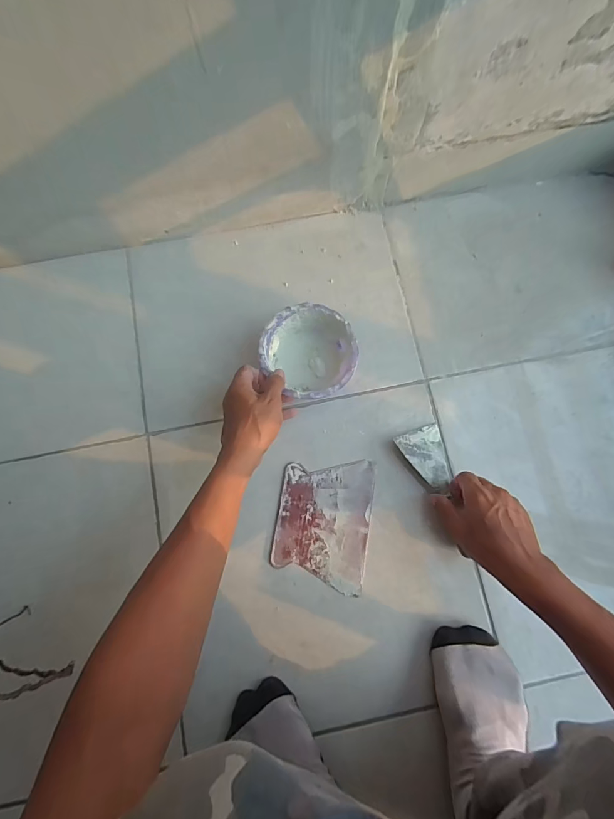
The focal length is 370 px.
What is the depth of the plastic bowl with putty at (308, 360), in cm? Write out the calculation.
Edges: (304, 303), (304, 404)
True size ≈ 13.8 cm
Apparent size = 404 - 303 = 101 px
Depth = focal length × true size / apparent size = 370 × 13.8 / 101 = 50.6 cm
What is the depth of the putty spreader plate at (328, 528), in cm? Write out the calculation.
Edges: (352, 462), (352, 596)
True size ≈ 18.1 cm
Apparent size = 596 - 462 = 134 px
Depth = focal length × true size / apparent size = 370 × 18.1 / 134 = 50.0 cm
